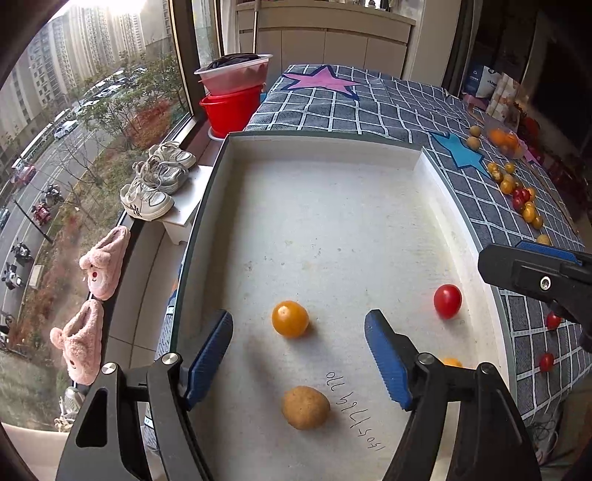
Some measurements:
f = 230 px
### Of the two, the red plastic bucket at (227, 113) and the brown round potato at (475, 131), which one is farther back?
the red plastic bucket

